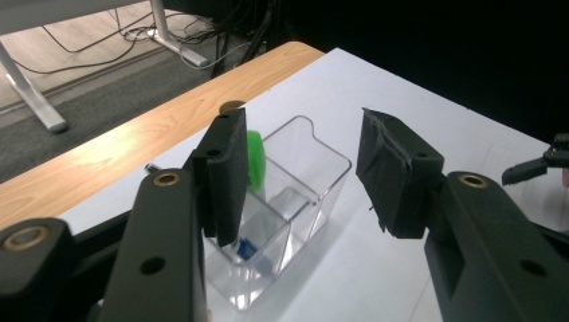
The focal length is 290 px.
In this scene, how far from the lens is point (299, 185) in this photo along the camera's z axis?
0.749ft

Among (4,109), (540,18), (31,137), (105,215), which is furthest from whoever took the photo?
(4,109)

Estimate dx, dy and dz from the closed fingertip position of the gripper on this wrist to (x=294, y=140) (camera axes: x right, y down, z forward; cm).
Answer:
(0.4, -1.4, 14.9)

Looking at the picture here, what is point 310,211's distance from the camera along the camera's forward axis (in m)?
0.206

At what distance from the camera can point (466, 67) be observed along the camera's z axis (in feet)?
3.233

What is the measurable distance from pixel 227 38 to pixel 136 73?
569 mm

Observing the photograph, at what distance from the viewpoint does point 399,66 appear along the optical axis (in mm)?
1140

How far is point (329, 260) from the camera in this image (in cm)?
27.0

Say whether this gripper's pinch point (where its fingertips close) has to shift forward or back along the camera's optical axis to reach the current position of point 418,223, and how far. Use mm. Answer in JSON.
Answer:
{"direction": "back", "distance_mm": 17}

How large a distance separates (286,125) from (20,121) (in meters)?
1.492

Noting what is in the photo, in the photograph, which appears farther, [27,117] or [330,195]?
[27,117]

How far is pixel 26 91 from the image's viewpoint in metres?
1.284

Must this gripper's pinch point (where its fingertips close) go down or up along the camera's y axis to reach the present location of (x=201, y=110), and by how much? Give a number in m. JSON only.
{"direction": "up", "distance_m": 0.069}

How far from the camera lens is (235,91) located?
463 millimetres

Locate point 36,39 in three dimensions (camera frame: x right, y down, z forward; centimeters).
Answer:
(-140.6, -69.1, 164.3)

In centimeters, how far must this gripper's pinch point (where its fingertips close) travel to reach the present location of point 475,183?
5.7

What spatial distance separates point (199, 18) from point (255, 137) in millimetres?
2121

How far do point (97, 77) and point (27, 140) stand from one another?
47.2 centimetres

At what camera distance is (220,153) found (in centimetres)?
8.5

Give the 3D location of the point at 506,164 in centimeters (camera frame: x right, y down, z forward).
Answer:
(29.4, 0.4, 38.2)

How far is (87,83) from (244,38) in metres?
0.920

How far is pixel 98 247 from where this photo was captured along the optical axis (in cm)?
7.2

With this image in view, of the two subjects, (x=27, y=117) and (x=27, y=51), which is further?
(x=27, y=51)

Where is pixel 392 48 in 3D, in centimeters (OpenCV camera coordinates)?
(41.9, -43.5, 112.3)

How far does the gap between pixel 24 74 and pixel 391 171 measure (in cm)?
191.9

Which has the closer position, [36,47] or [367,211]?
[367,211]

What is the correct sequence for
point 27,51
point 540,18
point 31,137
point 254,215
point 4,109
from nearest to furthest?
point 254,215, point 540,18, point 31,137, point 4,109, point 27,51
